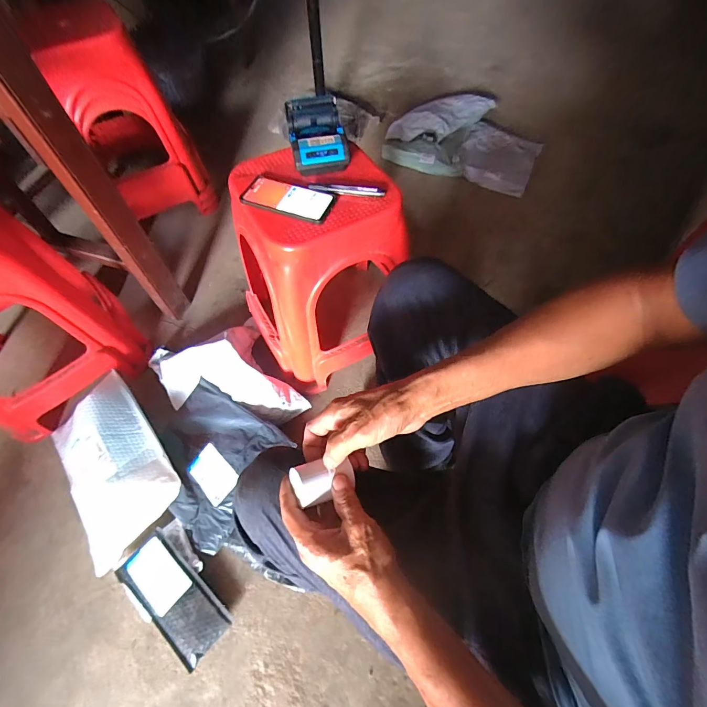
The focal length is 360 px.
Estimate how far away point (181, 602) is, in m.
0.69
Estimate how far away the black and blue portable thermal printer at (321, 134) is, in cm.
60.9
